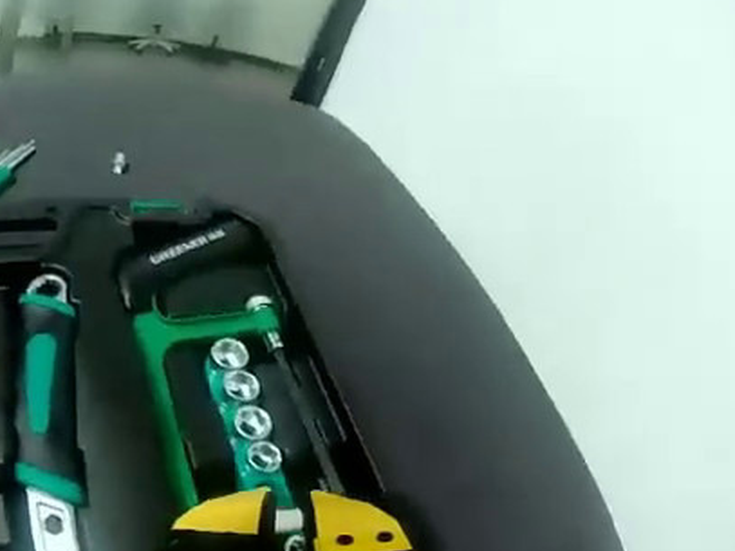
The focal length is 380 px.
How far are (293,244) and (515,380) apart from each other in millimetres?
232

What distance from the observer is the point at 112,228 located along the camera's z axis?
7.01 inches

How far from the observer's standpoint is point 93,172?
0.842 feet

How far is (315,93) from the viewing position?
27.73 inches

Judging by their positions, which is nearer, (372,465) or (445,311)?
(372,465)

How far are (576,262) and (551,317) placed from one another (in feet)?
0.205

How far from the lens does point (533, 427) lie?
0.288 m

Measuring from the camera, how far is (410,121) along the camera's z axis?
21.06 inches

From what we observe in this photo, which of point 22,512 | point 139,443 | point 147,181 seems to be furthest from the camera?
point 147,181

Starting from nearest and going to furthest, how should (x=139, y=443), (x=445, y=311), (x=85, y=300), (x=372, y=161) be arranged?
(x=139, y=443) → (x=85, y=300) → (x=445, y=311) → (x=372, y=161)

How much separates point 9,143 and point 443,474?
45.8 centimetres

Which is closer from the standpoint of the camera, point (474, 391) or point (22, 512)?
point (22, 512)

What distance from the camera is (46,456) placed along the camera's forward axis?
0.279 ft

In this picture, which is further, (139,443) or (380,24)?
(380,24)

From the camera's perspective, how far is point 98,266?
0.512 feet

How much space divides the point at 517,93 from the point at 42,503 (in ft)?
1.702

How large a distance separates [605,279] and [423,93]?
35.5cm

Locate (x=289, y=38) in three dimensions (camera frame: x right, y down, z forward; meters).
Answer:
(-0.688, -2.552, 3.463)

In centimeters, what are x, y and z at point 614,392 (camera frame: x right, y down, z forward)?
(24.7, 10.2, 30.3)

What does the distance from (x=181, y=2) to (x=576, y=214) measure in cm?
424.4

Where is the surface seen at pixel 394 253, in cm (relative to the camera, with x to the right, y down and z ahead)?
(2.7, -2.2, 38.0)

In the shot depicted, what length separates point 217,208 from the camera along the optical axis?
0.235 meters

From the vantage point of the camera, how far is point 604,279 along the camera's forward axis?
324 mm
